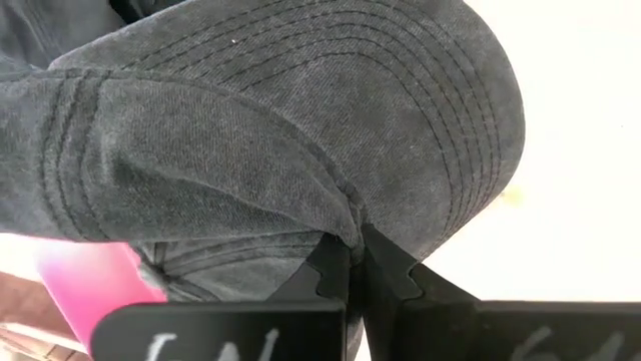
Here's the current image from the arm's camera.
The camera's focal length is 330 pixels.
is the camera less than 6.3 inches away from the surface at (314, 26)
Yes
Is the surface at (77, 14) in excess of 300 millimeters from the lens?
No
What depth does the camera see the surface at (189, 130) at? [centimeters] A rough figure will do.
9 centimeters
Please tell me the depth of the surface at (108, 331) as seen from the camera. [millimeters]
35 millimeters
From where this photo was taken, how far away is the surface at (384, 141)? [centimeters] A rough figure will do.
11 centimeters
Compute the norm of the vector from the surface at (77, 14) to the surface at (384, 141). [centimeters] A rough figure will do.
23 centimeters
